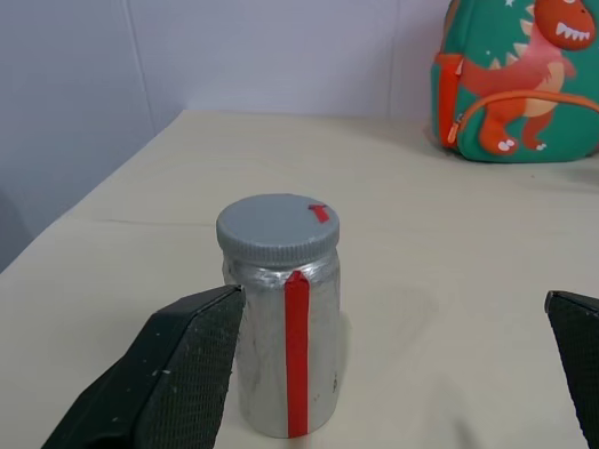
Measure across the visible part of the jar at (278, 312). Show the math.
True span ~ 11.7 cm
Edge pixels: (276, 194), (282, 438)
Apparent span = sqrt((282 - 276)**2 + (438 - 194)**2) = 244 px
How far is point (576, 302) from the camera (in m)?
0.09
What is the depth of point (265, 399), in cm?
20.7
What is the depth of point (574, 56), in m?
0.56
